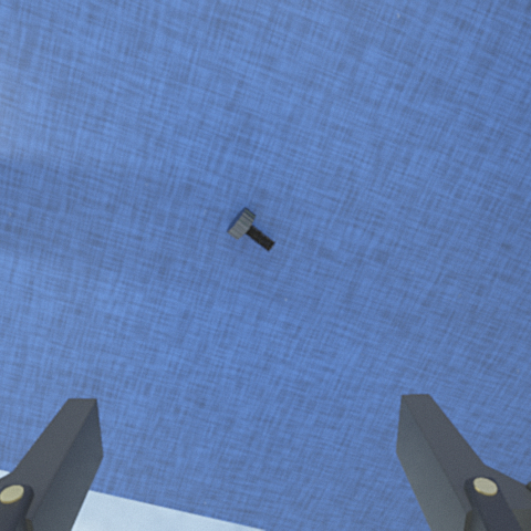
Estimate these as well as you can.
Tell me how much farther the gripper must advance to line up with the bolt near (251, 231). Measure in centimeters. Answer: About 22.4 cm
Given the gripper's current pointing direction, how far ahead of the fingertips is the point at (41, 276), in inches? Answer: About 9.3 in
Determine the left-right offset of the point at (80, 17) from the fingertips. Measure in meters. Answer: 0.113 m left
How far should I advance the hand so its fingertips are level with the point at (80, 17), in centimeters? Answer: About 23.0 cm
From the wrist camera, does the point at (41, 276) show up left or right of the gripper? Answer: Left
